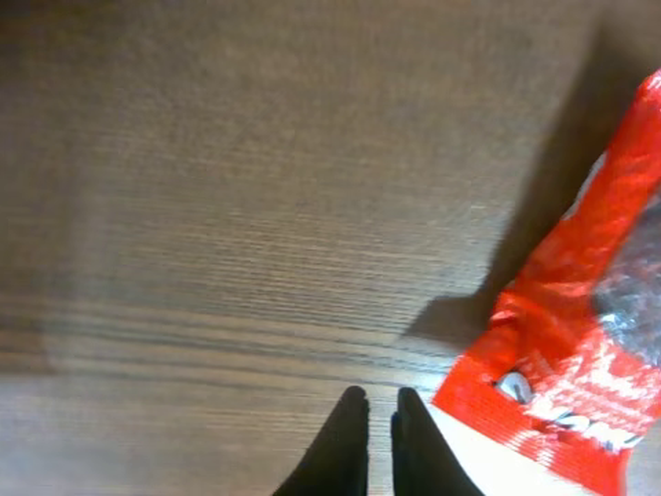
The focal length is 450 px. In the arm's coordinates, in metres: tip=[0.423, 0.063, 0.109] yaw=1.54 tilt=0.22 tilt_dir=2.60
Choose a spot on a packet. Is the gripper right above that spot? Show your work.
Packet: pixel (647, 273)
Where the gripper would land: (353, 260)
Error right in the picture ≈ 0.127 m
Error up in the picture ≈ -0.001 m
Picture right, in the arm's axes = (cos(yaw), sin(yaw)) = (cos(1.54), sin(1.54)) = (0.031, 1.000)
Picture up, in the arm's axes = (-sin(yaw), cos(yaw)) = (-1.000, 0.031)
Move = error right × picture right + error up × picture up = 0.127 × (0.031, 1.000) + (-0.001) × (-1.000, 0.031) = (0.005, 0.127) m
Target = tip + move = (0.423, 0.063) + (0.005, 0.127) = (0.428, 0.190) m
Length of the move = √(0.005² + 0.127²) = 0.127 m
Lined up (within 0.02 m)? 0.127 ≥ 0.02, so no
